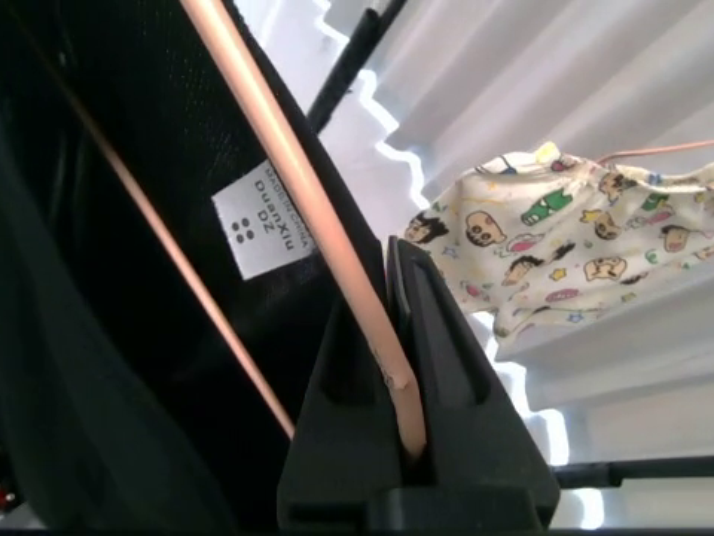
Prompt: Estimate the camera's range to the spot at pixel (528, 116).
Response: 121.4 centimetres.

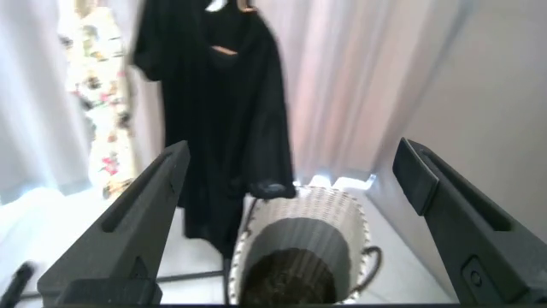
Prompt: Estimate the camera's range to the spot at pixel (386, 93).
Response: 143.7 centimetres.

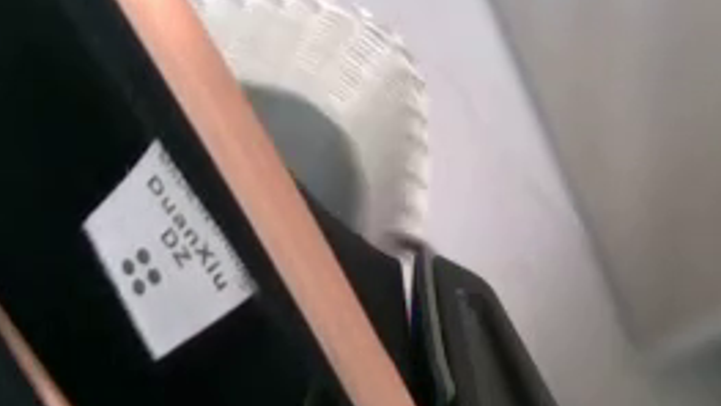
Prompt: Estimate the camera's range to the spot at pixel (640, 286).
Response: 138.8 centimetres.

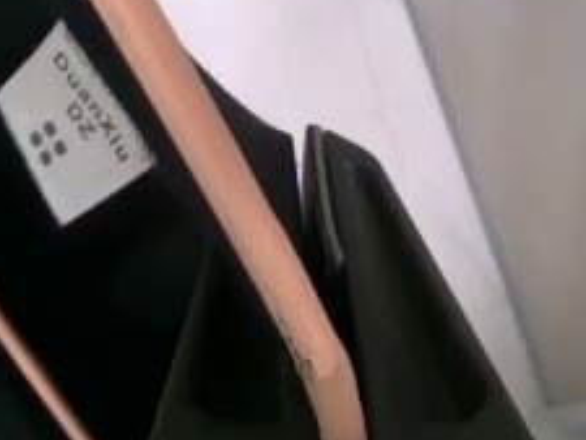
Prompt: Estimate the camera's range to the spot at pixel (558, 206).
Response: 132.7 centimetres.

